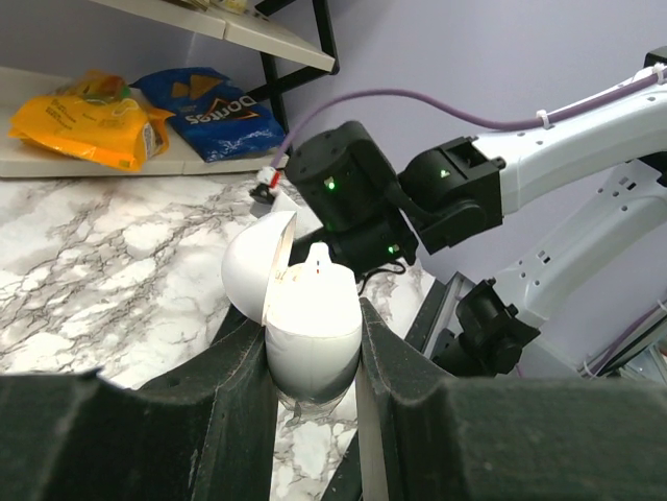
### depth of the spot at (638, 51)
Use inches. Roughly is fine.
23in

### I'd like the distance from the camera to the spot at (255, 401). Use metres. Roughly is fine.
0.09m

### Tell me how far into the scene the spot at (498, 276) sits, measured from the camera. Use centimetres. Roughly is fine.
48cm

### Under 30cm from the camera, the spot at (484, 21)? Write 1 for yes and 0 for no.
0

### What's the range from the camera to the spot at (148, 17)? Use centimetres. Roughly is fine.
42cm

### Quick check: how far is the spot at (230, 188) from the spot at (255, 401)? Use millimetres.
624mm

